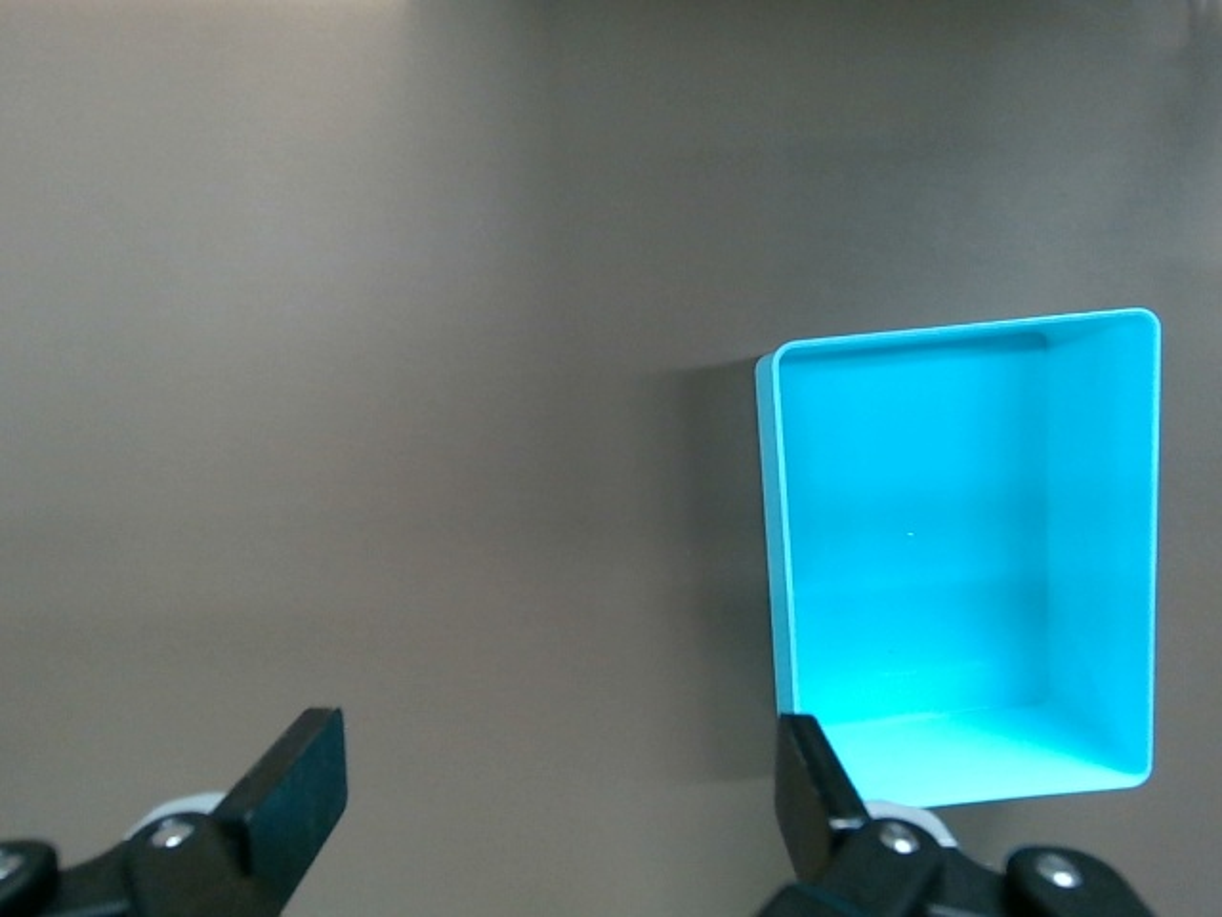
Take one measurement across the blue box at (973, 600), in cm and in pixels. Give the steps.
Real size ≈ 32.5 cm
Endpoints: (956, 328), (986, 799)
Size in the image = √((986 - 956)² + (799 - 328)²) = 472 px
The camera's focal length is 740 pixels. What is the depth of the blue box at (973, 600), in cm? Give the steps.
Depth = focal length · real size / size in the image = 740 · 32.5 / 472 = 51.0 cm
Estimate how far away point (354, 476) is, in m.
0.553
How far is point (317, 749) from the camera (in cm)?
13.6
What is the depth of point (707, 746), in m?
0.588
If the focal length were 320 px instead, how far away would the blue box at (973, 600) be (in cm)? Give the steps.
Depth = focal length · real size / size in the image = 320 · 32.5 / 472 = 22.0 cm
